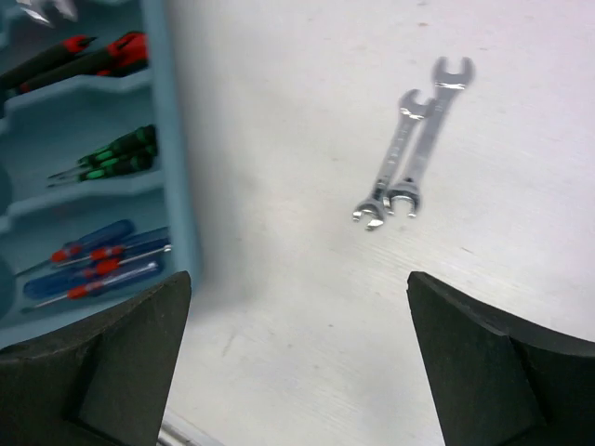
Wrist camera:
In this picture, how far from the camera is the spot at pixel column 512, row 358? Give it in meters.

0.076 m

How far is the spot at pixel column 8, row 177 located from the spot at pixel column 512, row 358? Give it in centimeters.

55.8 cm

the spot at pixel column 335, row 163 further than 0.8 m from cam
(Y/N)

N

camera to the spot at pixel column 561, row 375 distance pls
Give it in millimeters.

62 mm

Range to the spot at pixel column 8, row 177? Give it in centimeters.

44.7 cm

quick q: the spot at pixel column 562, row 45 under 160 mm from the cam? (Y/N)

N

